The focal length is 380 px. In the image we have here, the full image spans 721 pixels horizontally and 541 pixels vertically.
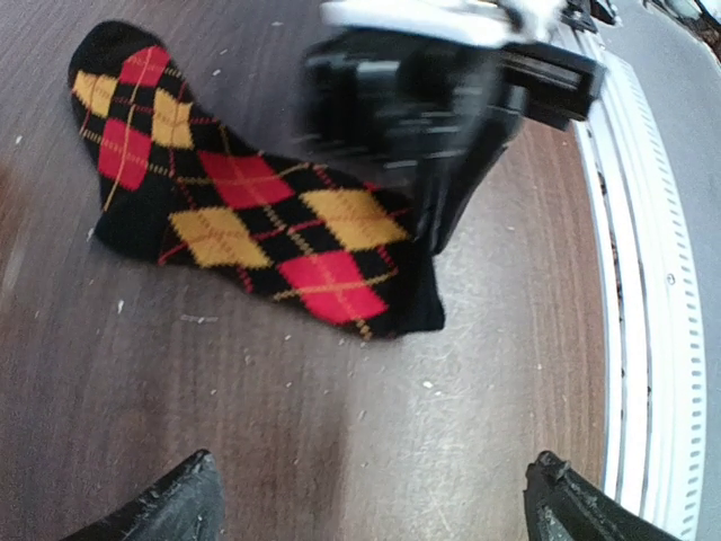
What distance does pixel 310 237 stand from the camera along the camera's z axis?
187mm

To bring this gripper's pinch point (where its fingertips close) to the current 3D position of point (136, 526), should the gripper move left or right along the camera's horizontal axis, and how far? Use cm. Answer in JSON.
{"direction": "left", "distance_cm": 4.8}

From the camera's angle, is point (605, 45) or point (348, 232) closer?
point (348, 232)

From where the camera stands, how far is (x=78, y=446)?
13.9cm

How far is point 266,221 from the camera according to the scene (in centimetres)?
18.6

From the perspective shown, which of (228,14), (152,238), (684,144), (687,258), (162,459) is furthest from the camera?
(684,144)

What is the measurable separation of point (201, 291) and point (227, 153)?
79 millimetres

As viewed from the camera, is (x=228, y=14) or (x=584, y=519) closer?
(x=584, y=519)

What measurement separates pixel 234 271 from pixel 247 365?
46mm

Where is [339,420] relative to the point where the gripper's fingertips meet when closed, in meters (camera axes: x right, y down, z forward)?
(-0.016, 0.013, 0.078)

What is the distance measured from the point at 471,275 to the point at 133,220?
188 millimetres

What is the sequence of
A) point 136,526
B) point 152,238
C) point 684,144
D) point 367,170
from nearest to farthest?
point 136,526, point 152,238, point 367,170, point 684,144

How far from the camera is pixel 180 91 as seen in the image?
7.89 inches

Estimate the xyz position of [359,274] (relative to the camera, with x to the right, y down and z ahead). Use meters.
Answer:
(-0.005, -0.004, 0.188)

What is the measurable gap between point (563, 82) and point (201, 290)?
0.183 metres

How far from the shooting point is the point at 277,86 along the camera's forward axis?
217mm

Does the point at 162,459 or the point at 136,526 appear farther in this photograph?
the point at 162,459

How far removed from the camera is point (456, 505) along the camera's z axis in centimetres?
17.0

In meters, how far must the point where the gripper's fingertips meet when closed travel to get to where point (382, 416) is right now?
0.084

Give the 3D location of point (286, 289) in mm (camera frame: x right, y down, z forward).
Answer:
(-40, 4, 181)

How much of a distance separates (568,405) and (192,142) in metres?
0.268

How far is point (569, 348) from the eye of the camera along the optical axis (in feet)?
0.679

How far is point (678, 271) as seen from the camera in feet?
0.809

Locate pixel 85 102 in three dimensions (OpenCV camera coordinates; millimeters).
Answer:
(-189, -119, 183)

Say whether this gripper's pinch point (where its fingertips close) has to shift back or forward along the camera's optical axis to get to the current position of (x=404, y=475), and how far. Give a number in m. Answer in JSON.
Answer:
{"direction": "forward", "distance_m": 0.076}

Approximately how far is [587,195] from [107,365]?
0.323m

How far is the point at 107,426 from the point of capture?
0.479 ft
